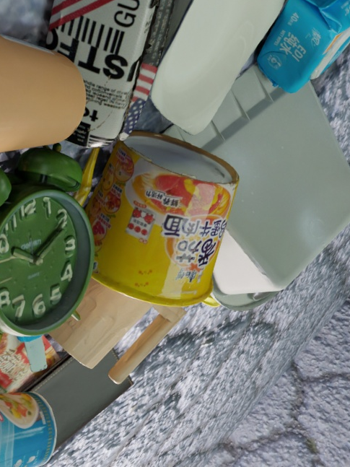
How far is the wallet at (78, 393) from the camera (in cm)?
70.2
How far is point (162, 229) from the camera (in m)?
0.519
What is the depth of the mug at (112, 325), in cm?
65.6
